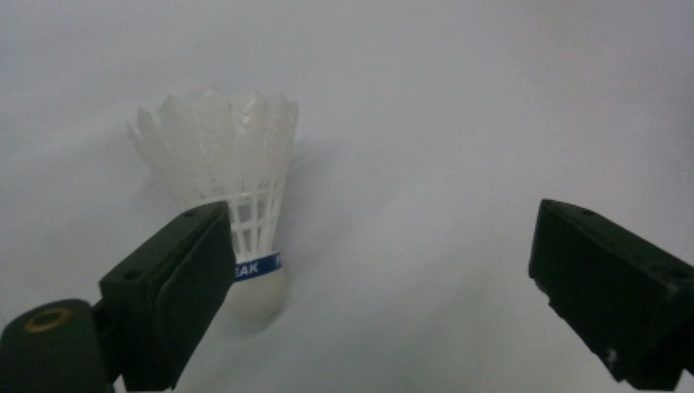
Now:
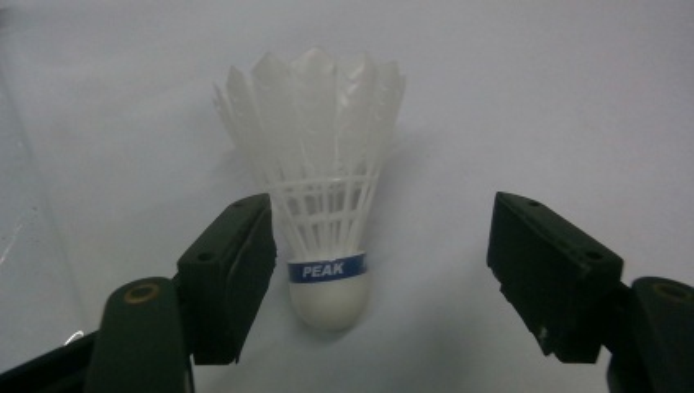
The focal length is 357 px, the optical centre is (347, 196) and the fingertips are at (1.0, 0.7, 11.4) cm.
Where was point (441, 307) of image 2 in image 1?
[352, 290]
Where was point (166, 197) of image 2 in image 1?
[89, 222]
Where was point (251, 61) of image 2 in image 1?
[156, 101]
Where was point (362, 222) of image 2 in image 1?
[272, 227]
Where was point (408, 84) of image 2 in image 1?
[301, 107]
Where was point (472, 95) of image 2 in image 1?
[365, 107]
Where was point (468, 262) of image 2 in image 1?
[374, 250]
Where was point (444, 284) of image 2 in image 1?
[353, 270]
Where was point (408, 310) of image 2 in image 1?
[323, 295]
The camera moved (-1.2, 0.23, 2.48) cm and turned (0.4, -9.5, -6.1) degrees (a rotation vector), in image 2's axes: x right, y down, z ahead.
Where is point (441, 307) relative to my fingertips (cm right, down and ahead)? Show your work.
Same point in image 1: (352, 290)
Lens distortion: small
Without the rotation = (352, 290) rotated by (-0.4, 9.5, 6.1) degrees = (401, 297)
Shift in x = 401 - 441 = -40 px
Pixels from centre = 401 - 347 = 54 px
Depth = (focal length × move right - pixels from centre × move ahead) / shift = (357 × (-1.2) - 54 × 2.48) / (-40) = (-428.4 - 133.92) / (-40) = -562.32 / (-40) = 14.1 cm
Right of the camera = (x - centre x) × depth / focal length = (441 - 347) × 14.1 / 357 = 3.7 cm
Down from the camera = (y - centre y) × depth / focal length = (307 - 196) × 14.1 / 357 = 4.4 cm
Offset = (right, down, depth) - fingertips = (3.7, 4.4, 14.1) - (1.0, 0.7, 11.4) = (2.7, 3.7, 2.7) cm
Would closing now pinch that exact spot? no
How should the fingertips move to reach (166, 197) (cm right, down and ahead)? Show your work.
Same point in image 1: (89, 222)
Lens distortion: small
Without the rotation = (89, 222) rotated by (-0.4, 9.5, 6.1) degrees = (169, 200)
Shift in x = 169 - 166 = 3 px, too small to triangulate
Depth by eye ≈ 13.7 cm
Right of the camera = (x - centre x) × depth / focal length = (166 - 347) × 13.7 / 357 = -6.9 cm
Down from the camera = (y - centre y) × depth / focal length = (197 - 196) × 13.7 / 357 = 0.0 cm
Offset = (right, down, depth) - fingertips = (-6.9, 0.0, 13.7) - (1.0, 0.7, 11.4) = (-7.9, -0.7, 2.3) cm
Would closing now pinch that exact spot? no
